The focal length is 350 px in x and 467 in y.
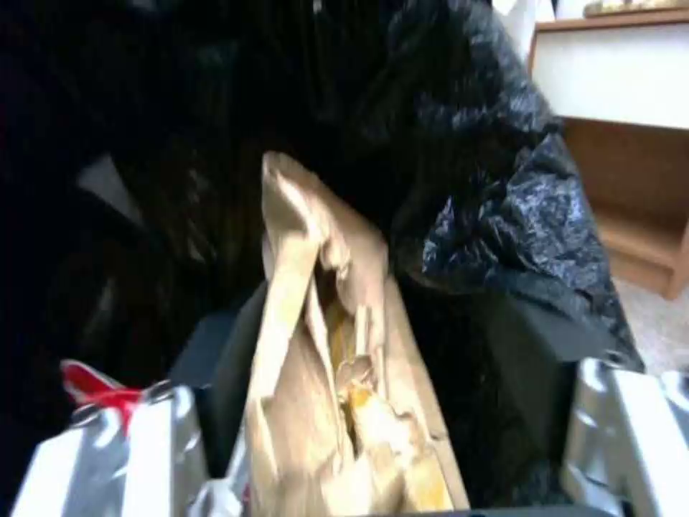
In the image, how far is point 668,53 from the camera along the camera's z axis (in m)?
0.706

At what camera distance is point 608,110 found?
2.622 ft

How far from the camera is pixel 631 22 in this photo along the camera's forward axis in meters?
0.739

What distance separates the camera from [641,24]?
2.394ft

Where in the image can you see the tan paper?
(331,345)

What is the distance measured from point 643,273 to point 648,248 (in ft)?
0.149

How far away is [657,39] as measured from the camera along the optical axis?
713mm

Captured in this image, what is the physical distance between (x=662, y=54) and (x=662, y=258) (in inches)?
12.81

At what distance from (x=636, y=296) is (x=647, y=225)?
0.201 meters

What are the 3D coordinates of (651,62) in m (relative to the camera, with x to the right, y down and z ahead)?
(0.636, -0.298, 0.727)

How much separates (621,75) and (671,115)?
11.4 cm

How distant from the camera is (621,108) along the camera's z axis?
0.781 meters

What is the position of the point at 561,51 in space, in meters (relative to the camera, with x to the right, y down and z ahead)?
(0.527, -0.370, 0.850)

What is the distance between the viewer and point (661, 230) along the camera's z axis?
860mm

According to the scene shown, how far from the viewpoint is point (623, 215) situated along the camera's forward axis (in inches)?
37.30
